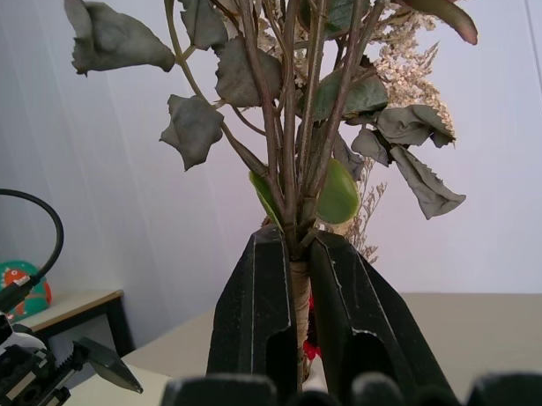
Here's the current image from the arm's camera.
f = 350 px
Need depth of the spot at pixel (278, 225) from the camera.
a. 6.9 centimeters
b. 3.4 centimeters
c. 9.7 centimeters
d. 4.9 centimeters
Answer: c.
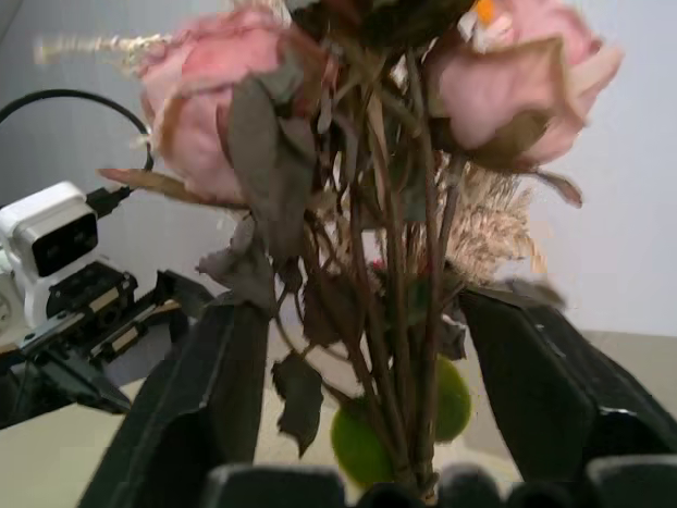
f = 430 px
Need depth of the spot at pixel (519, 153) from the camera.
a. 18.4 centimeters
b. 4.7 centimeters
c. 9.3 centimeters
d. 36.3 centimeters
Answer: c.
